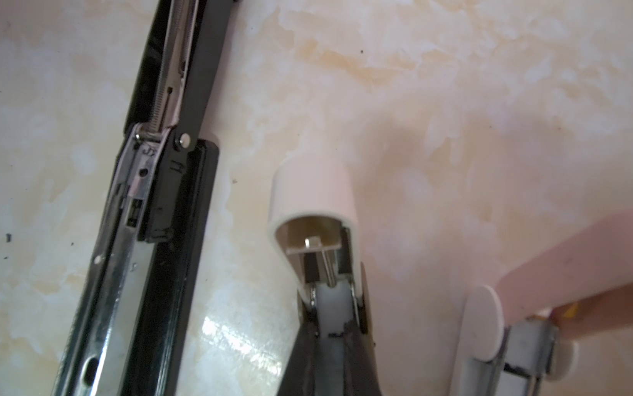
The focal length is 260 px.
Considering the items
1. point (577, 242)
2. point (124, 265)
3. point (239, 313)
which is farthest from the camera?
point (239, 313)

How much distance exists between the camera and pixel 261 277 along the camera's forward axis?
0.414 feet

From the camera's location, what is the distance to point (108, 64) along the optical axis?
0.483 ft

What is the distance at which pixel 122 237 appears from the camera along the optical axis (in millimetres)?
105

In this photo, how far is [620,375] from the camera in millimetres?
105

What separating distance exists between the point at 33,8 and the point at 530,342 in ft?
0.973

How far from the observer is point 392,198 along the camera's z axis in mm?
122

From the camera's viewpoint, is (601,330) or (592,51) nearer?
(601,330)

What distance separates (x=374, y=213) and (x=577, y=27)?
0.132m

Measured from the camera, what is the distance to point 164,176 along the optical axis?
0.108m

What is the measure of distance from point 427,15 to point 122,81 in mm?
168

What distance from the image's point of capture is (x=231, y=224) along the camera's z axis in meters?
0.130

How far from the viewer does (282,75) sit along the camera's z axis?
0.135 meters

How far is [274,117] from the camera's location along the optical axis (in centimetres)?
13.3

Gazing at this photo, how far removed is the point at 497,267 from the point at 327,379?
0.087 metres

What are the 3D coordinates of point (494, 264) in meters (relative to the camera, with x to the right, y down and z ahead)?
(0.080, 0.028, 0.114)

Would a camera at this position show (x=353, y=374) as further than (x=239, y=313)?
No

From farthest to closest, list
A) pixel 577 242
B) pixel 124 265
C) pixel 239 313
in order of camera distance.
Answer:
pixel 239 313
pixel 124 265
pixel 577 242

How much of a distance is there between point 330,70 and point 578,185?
127 millimetres

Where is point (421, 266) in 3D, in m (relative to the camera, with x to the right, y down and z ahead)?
(0.048, 0.029, 0.118)

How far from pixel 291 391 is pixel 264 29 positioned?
0.151 meters

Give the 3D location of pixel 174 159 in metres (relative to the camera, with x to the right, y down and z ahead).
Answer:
(-0.061, -0.016, 0.113)
